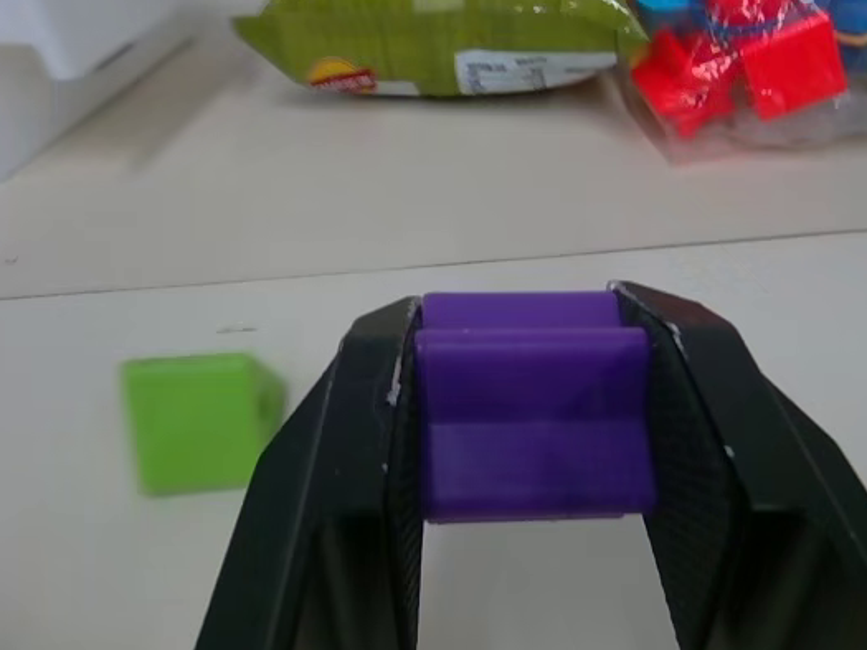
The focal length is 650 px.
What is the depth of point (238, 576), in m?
0.056
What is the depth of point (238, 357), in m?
0.148
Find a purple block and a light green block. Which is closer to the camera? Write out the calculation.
Purple block: pixel (532, 411), depth ≈ 7.8 cm
Light green block: pixel (207, 414), depth ≈ 14.7 cm
Compare the depths: 7.8 < 14.7
Answer: purple block
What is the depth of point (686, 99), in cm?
25.7
